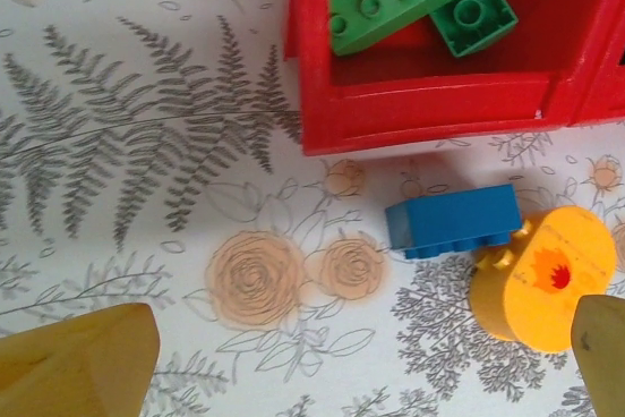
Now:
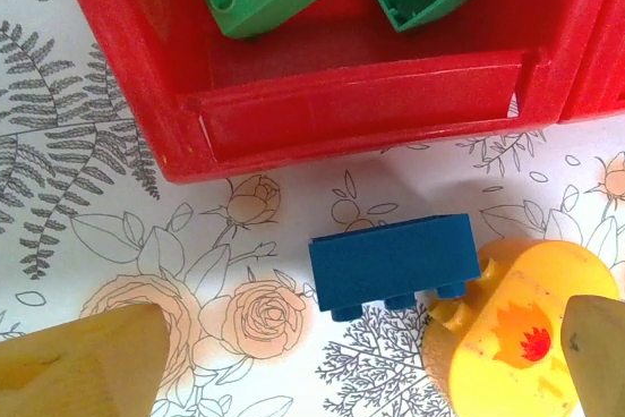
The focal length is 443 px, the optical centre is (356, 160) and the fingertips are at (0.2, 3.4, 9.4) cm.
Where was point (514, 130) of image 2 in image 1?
[537, 130]
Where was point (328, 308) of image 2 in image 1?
[416, 246]
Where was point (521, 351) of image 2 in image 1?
[551, 281]
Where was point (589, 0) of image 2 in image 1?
[594, 42]
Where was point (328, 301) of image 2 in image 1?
[417, 241]
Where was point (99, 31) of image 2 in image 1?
[304, 40]
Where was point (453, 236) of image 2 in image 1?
[503, 199]
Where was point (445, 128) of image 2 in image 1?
[494, 124]
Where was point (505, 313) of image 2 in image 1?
[539, 254]
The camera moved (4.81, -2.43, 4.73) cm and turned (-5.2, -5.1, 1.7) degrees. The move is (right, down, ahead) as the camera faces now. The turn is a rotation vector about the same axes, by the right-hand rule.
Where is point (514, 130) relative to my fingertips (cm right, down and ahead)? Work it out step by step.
Match in image 1: (537, 130)
Lens distortion: small
With the camera's turn undone = (537, 130) rotated by (5.2, 5.1, -1.7) degrees = (586, 81)
Shift in x = 586 − 514 = 72 px
Pixels from centre = 586 − 356 = 230 px
Depth = (focal length × move right − pixels from centre × move ahead) / shift = (443 × 4.81 − 230 × 4.73) / 72 = (2130.83 − 1087.9) / 72 = 1042.93 / 72 = 14.5 cm
Right of the camera = (x − centre x) × depth / focal length = (514 − 356) × 14.5 / 443 = 5.2 cm
Down from the camera = (y − centre y) × depth / focal length = (130 − 160) × 14.5 / 443 = -1.0 cm
Offset = (right, down, depth) − fingertips = (5.2, -1.0, 14.5) − (0.2, 3.4, 9.4) = (5.0, -4.4, 5.1) cm
Between the fingers? no
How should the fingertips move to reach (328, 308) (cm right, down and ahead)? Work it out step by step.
Match in image 1: (416, 246)
Lens distortion: small
With the camera's turn undone = (416, 246) rotated by (5.2, 5.1, -1.7) degrees = (458, 204)
Shift in x = 458 − 328 = 130 px
Pixels from centre = 458 − 356 = 102 px
Depth = (focal length × move right − pixels from centre × move ahead) / shift = (443 × 4.81 − 102 × 4.73) / 130 = (2130.83 − 482.46) / 130 = 1648.37 / 130 = 12.7 cm
Right of the camera = (x − centre x) × depth / focal length = (328 − 356) × 12.7 / 443 = -0.8 cm
Down from the camera = (y − centre y) × depth / focal length = (308 − 160) × 12.7 / 443 = 4.2 cm
Offset = (right, down, depth) − fingertips = (-0.8, 4.2, 12.7) − (0.2, 3.4, 9.4) = (-1.0, 0.8, 3.3) cm
Between the fingers? no
